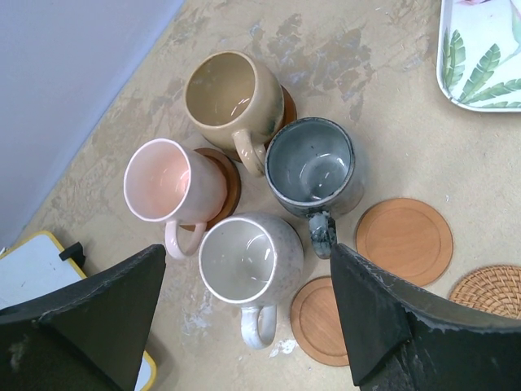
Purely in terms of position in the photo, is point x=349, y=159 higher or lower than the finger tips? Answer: higher
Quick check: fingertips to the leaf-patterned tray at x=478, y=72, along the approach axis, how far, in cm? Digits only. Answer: 22.2
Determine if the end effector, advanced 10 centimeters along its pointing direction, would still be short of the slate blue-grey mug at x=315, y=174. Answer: yes
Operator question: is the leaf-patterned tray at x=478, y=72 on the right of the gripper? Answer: yes
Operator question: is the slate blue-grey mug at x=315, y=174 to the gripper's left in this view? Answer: no
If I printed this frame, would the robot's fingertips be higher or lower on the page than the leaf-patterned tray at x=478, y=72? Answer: lower
